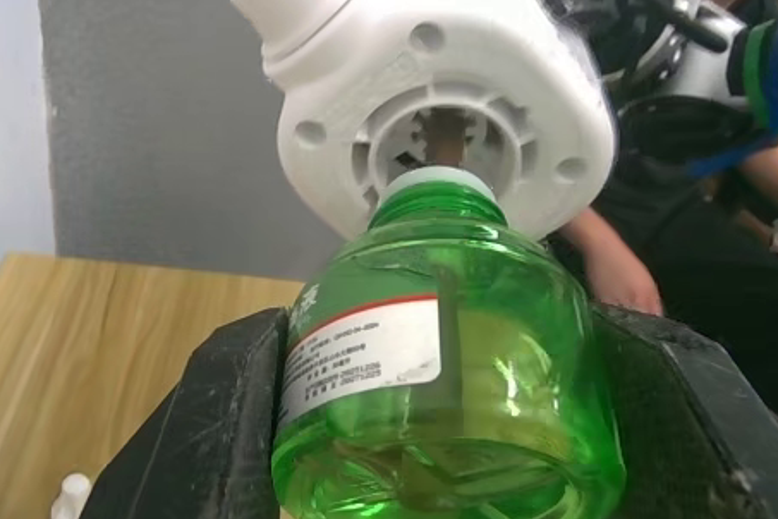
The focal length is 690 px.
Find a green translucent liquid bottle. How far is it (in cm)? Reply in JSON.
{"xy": [447, 421], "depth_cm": 7.1}
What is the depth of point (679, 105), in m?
0.36
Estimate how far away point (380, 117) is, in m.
0.12
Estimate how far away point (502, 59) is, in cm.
10.6
